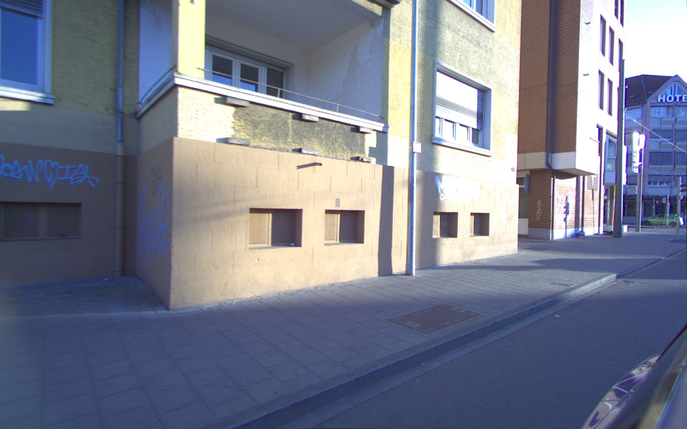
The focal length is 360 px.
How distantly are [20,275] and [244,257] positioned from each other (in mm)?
3606

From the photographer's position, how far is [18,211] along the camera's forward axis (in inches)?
223

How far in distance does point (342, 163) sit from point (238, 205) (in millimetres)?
2092

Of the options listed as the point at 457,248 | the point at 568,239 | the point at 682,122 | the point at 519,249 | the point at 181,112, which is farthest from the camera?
the point at 682,122

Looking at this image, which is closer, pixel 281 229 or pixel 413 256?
pixel 281 229

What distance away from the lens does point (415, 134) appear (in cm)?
722

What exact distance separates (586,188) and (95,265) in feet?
76.1

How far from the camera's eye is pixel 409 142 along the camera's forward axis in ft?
24.3

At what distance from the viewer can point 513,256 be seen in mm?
10032

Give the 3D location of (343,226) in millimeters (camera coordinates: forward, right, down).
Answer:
(6702, 88, 298)

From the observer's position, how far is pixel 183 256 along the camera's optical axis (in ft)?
15.3

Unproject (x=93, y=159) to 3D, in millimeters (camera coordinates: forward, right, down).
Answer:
(6092, -4204, -834)

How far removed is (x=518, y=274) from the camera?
758cm

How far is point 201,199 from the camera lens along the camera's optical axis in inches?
189

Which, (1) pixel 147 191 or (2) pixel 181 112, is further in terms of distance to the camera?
(1) pixel 147 191

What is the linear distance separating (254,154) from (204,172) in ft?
2.56

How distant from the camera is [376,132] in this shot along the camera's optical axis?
701cm

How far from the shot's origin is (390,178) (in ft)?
23.6

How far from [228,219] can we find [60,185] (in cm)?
312

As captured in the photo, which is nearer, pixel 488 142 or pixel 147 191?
pixel 147 191

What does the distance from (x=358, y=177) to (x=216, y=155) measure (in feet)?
8.84

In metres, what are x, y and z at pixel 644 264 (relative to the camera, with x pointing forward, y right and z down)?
(10.00, 8.60, 1.47)

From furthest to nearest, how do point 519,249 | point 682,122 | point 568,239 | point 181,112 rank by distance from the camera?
point 682,122 → point 568,239 → point 519,249 → point 181,112
